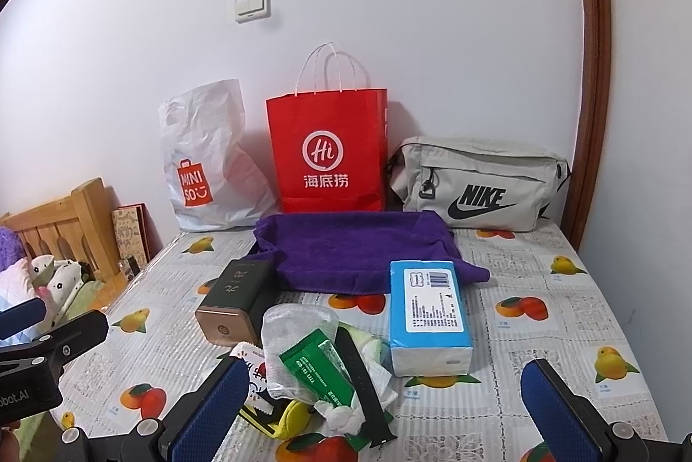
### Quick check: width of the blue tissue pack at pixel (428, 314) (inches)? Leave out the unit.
3.5

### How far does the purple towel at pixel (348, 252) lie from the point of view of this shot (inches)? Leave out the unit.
22.7

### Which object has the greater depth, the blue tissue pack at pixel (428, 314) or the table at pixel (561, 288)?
table

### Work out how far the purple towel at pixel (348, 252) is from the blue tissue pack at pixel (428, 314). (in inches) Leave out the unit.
10.1

